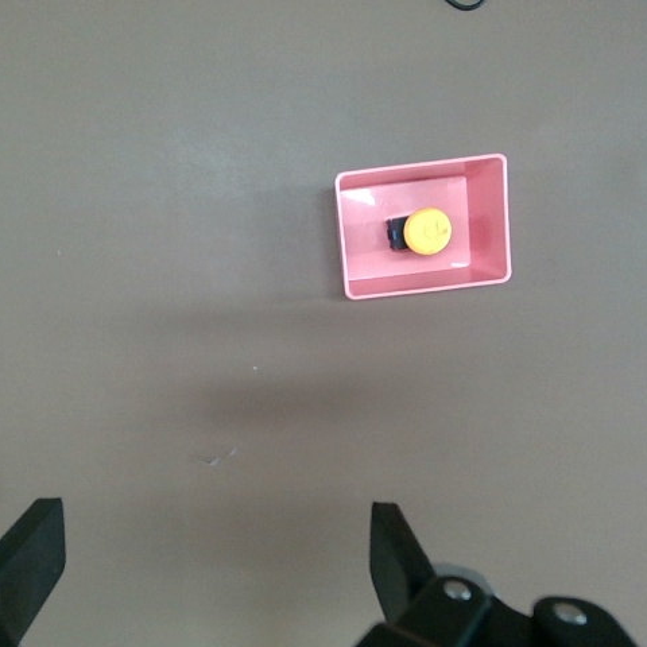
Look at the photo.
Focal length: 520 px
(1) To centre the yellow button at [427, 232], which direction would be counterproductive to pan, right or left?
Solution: left
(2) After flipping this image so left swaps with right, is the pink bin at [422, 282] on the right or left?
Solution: left
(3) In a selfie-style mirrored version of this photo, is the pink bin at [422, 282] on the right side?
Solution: no
